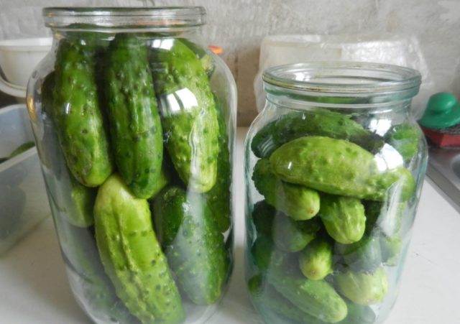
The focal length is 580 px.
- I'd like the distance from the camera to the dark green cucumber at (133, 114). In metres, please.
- 0.313 metres
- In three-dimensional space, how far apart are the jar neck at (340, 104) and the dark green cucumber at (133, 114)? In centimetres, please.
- 11.7 centimetres
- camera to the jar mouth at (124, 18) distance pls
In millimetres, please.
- 318 millimetres
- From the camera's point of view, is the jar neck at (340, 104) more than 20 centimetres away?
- yes
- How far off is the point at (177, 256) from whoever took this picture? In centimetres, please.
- 34.7 centimetres
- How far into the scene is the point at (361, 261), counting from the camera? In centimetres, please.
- 33.9 centimetres
